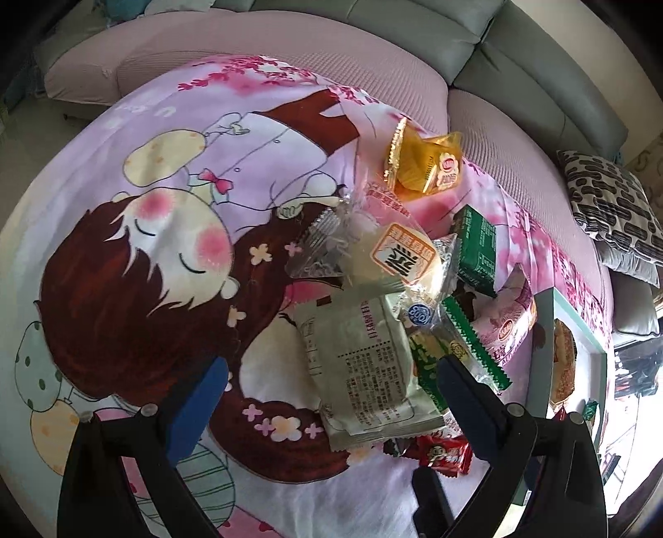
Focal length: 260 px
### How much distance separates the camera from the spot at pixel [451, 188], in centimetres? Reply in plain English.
That's 20.6 cm.

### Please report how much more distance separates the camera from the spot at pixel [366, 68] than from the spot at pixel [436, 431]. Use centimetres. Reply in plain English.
21.8 cm, approximately.

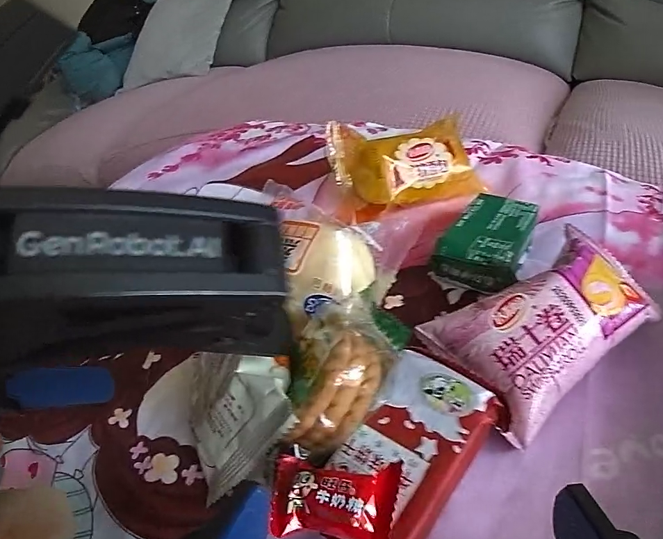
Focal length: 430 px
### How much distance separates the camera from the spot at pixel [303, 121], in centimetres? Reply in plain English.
That's 50.6 cm.

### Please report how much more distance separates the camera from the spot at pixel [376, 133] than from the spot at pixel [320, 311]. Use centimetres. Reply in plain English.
22.9 cm, approximately.

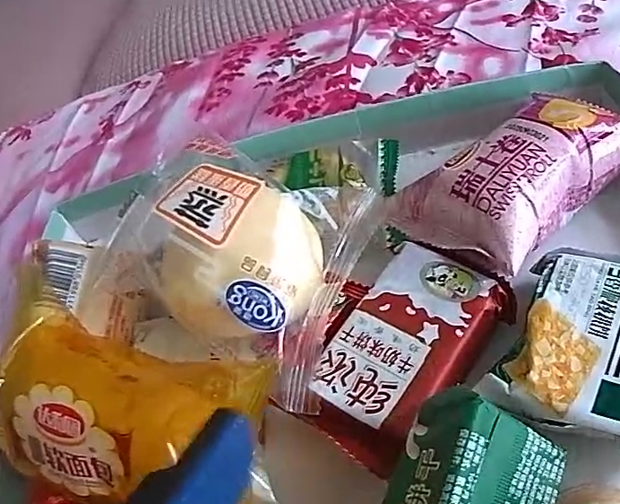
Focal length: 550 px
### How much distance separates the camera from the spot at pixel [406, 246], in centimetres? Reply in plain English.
That's 19.3 cm.

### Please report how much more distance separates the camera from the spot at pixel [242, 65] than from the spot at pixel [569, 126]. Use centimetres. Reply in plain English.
16.8 cm, approximately.

